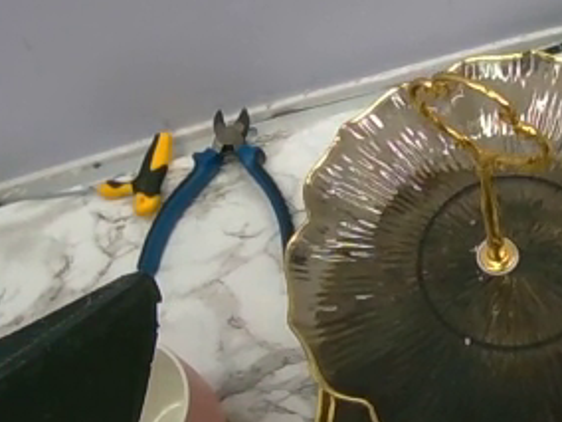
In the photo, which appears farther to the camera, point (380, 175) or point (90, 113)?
point (90, 113)

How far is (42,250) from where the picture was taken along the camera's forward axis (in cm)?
65.8

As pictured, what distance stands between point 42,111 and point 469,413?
47.7 cm

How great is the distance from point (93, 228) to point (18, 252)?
0.063 m

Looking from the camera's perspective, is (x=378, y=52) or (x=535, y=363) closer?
(x=535, y=363)

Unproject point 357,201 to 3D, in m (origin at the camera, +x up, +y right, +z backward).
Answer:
(0.004, 0.031, -0.315)

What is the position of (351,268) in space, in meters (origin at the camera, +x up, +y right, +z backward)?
(-0.023, 0.028, -0.309)

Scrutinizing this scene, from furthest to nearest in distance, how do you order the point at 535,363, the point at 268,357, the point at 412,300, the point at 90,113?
the point at 90,113
the point at 268,357
the point at 412,300
the point at 535,363

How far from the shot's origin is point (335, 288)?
30.6cm

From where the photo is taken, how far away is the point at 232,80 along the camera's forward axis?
2.093 ft

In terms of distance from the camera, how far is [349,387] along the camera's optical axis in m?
0.279

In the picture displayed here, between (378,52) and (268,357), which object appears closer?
(268,357)

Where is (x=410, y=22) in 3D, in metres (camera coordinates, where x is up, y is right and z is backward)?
(0.150, 0.103, -0.607)

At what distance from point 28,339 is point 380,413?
0.178m

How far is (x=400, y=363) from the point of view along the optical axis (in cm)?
28.5

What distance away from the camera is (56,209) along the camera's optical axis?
2.210 feet

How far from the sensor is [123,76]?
2.036 feet

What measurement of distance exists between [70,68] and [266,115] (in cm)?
15.4

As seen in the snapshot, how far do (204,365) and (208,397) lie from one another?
0.259 ft

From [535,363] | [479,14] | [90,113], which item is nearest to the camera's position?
[535,363]

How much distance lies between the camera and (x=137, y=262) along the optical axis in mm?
627

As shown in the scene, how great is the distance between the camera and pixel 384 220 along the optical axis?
31.4cm

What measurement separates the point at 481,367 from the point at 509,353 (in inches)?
0.46
